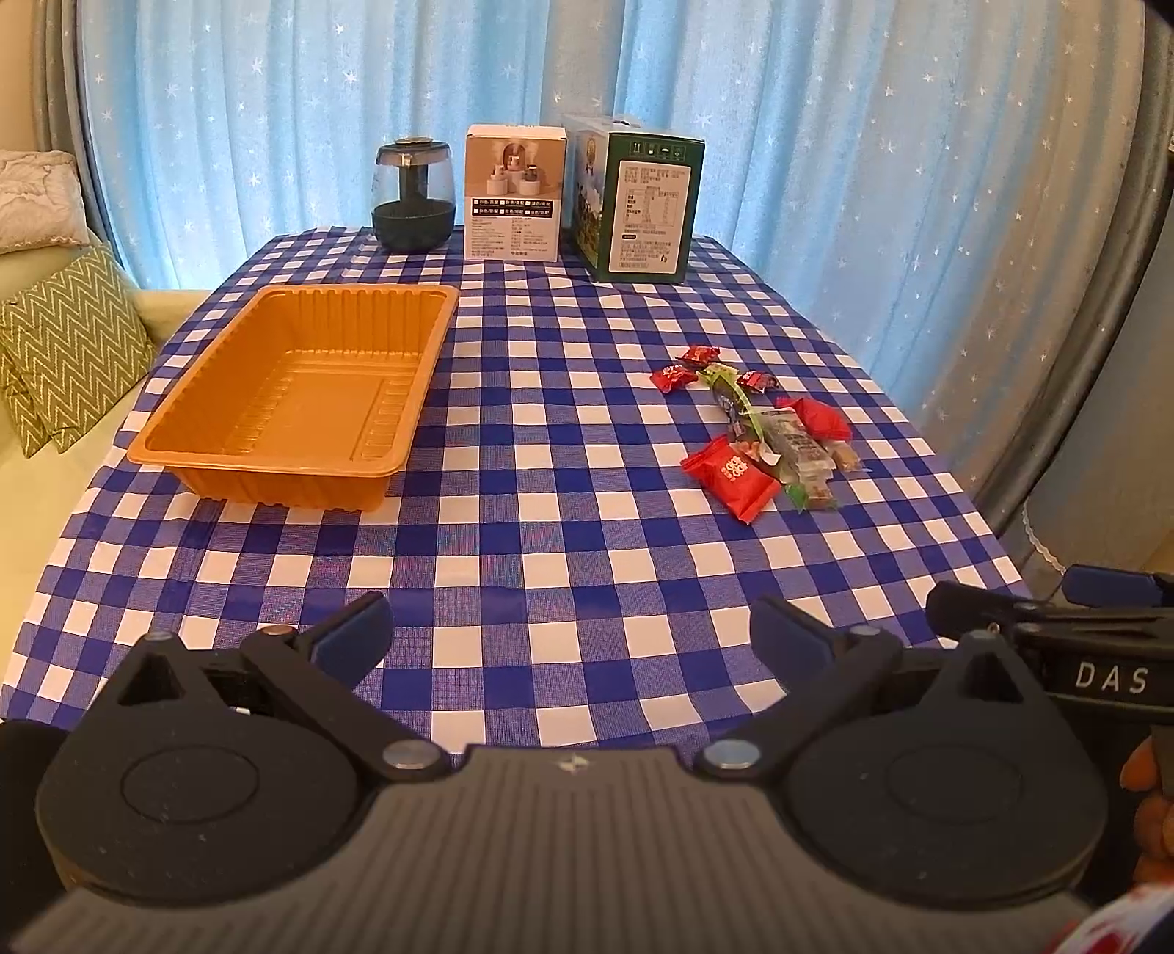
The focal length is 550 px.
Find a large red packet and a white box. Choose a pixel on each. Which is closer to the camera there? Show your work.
Large red packet: at (729, 473), depth ≈ 39.0 cm
White box: at (515, 191), depth ≈ 66.7 cm
Comparison: 39.0 < 66.7
Closer: large red packet
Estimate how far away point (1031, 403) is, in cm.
93.8
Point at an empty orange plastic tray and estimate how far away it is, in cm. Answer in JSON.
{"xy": [219, 410], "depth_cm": 39.0}
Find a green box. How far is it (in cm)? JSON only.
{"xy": [638, 201], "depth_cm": 62.1}
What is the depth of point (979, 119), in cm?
67.1
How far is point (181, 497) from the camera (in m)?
0.345
